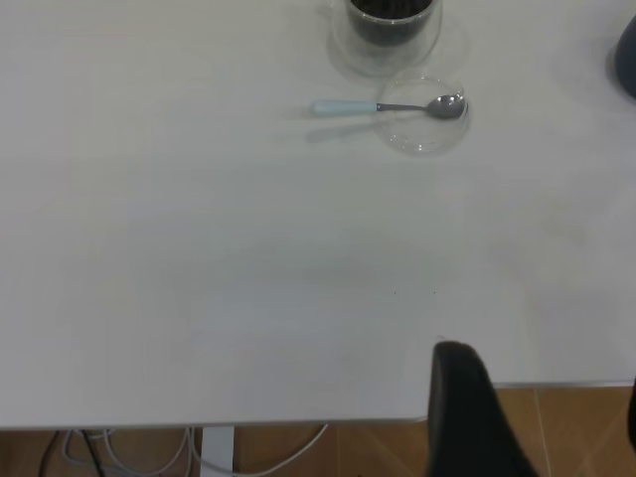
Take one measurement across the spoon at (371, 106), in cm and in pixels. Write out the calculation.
Real size ~ 14.1 cm
Edge pixels: (310, 106), (464, 106)
Size in the image = 464 - 310 = 154 px
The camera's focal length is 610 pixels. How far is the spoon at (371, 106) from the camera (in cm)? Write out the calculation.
Depth = focal length * real size / size in the image = 610 * 14.1 / 154 = 55.9 cm
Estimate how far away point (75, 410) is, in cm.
45.6
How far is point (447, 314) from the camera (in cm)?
48.6
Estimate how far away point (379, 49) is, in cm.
55.3
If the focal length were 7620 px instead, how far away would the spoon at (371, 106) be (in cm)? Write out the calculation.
Depth = focal length * real size / size in the image = 7620 * 14.1 / 154 = 697.7 cm
